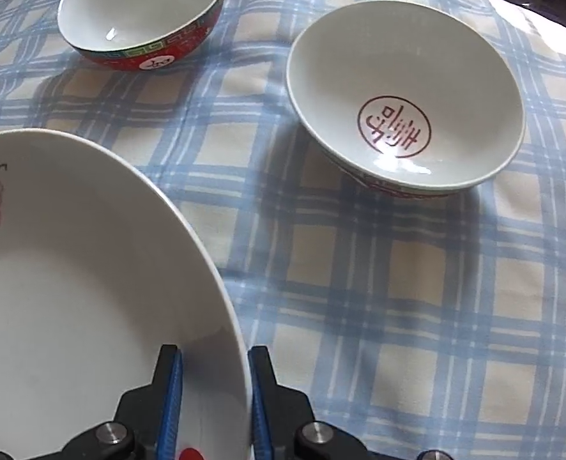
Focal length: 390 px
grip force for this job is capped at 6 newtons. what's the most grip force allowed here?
6 newtons

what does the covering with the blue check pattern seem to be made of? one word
fabric

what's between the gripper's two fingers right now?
the rim of the big white dish is between them.

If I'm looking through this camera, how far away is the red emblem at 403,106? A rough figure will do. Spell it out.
Two hundred eight millimetres.

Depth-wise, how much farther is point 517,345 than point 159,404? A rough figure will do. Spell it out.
Seventy-nine millimetres.

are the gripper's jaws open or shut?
they're open, with a gap between them.

